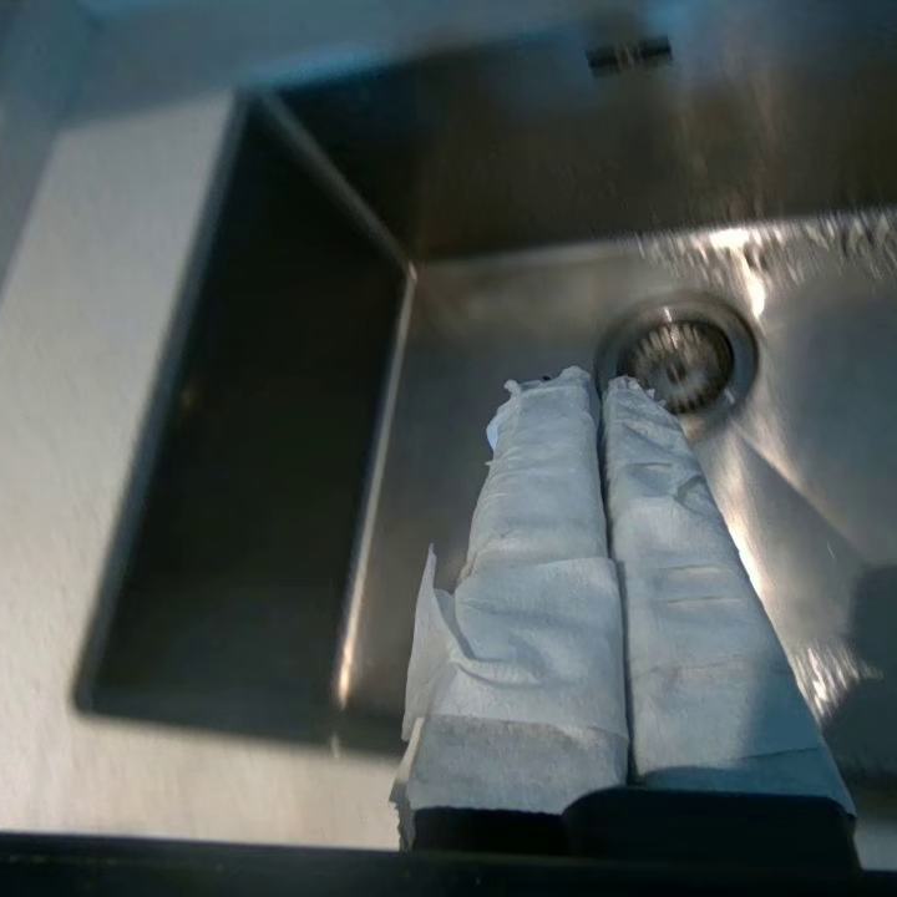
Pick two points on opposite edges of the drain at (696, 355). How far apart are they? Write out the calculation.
Real size ≈ 10.4 cm
Edges: (620, 322), (751, 380)
Size in pixels = √((751 − 620)² + (380 − 322)²) = 143 px
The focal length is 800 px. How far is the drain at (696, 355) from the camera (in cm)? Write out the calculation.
Depth = focal length × real size / size in pixels = 800 × 10.4 / 143 = 58.2 cm
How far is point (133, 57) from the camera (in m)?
0.579
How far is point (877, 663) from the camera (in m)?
0.456
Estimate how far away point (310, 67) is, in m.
0.509
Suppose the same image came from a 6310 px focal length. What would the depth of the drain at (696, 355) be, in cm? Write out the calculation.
Depth = focal length × real size / size in pixels = 6310 × 10.4 / 143 = 458.9 cm
